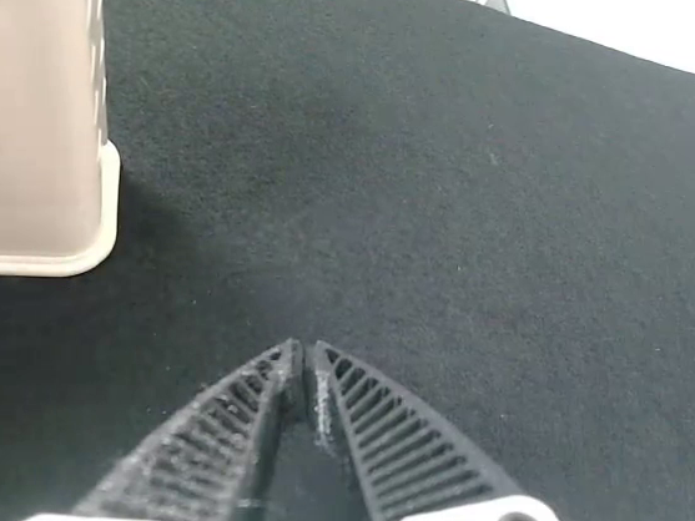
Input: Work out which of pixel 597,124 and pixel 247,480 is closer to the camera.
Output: The nearer one is pixel 247,480.
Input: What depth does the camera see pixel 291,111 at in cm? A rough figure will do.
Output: I'd estimate 27 centimetres.
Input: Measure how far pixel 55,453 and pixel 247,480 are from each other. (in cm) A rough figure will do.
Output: The distance is about 11 centimetres.
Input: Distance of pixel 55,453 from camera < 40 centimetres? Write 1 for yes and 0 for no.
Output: 1
